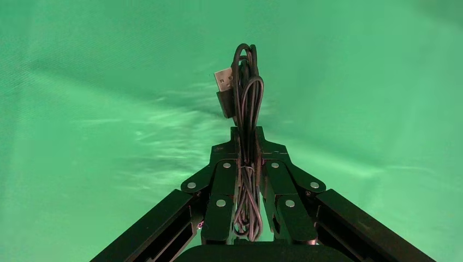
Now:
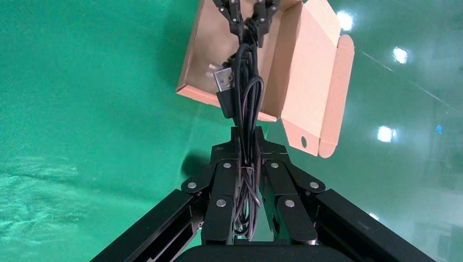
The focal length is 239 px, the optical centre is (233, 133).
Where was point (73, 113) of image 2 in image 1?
[266, 11]
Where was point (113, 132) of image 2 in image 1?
[320, 44]
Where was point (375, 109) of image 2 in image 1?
out of view
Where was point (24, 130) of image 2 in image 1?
[201, 39]
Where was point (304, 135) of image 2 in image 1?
out of view
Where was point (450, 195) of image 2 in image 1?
out of view
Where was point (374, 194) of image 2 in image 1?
out of view
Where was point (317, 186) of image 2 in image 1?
on the gripper
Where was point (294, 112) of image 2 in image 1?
out of view
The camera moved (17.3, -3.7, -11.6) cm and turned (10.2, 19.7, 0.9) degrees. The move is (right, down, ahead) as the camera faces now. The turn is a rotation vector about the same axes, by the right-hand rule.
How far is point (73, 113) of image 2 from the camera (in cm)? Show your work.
In image 1: (266, 11)
Lens distortion: small
Without the rotation = (266, 11) rotated by (-10.2, -19.7, -0.9) degrees = (182, 60)
Parallax in x = 182 − 73 = 109 px
Pixels from centre = 182 − 233 = -51 px
Depth = (focal length × move right − pixels from centre × move ahead) ÷ parallax = (239 × 17.3 − (-51) × (-11.6)) ÷ 109 = (4134.7 − 591.6) ÷ 109 = 3543.1 ÷ 109 = 32.5 cm
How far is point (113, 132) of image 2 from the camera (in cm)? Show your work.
In image 1: (320, 44)
Lens distortion: small
Without the rotation = (320, 44) rotated by (-10.2, -19.7, -0.9) degrees = (231, 93)
Parallax in x = 231 − 113 = 118 px
Pixels from centre = 231 − 233 = -2 px
Depth = (focal length × move right − pixels from centre × move ahead) ÷ parallax = (239 × 17.3 − (-2) × (-11.6)) ÷ 118 = (4134.7 − 23.2) ÷ 118 = 4111.5 ÷ 118 = 34.8 cm
